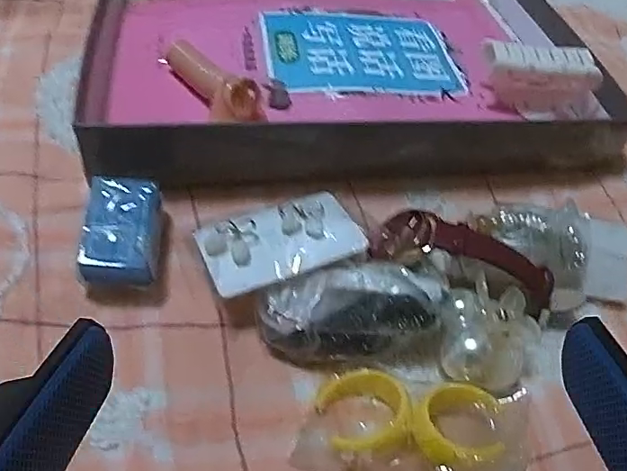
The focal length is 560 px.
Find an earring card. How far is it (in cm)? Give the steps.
Pixel: (279, 239)
Endpoints: (206, 268), (352, 219)
Size in the image = sqrt((352 - 206)^2 + (268 - 219)^2) = 154 px
Real size ≈ 6.5 cm
Depth = focal length * real size / size in the image = 560 * 6.5 / 154 = 23.6 cm
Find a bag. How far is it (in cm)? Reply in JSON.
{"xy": [412, 417], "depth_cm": 18.3}
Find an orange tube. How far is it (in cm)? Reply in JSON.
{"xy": [219, 79], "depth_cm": 28.3}
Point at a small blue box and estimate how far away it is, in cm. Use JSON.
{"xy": [121, 230], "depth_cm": 20.9}
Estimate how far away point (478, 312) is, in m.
0.21
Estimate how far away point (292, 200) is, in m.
0.25
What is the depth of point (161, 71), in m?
0.31
